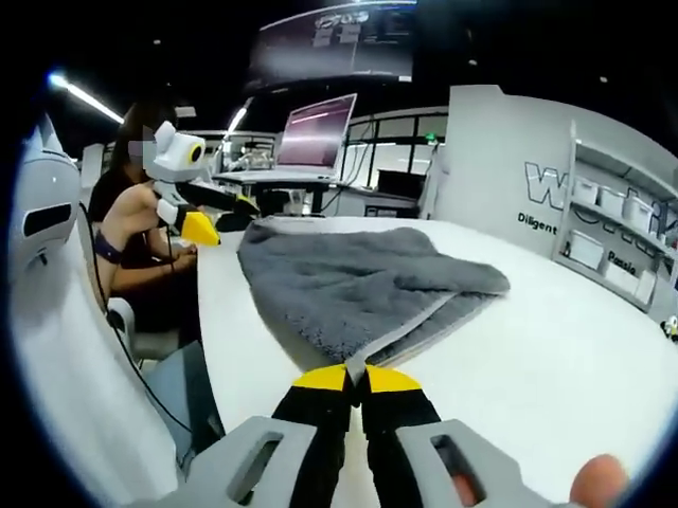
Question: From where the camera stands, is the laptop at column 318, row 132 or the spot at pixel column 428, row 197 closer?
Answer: laptop at column 318, row 132

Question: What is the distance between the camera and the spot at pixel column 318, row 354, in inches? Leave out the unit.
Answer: 6.4

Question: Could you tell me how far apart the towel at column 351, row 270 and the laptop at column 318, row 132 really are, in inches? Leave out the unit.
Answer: 19.2

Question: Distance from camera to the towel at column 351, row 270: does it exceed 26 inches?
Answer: no

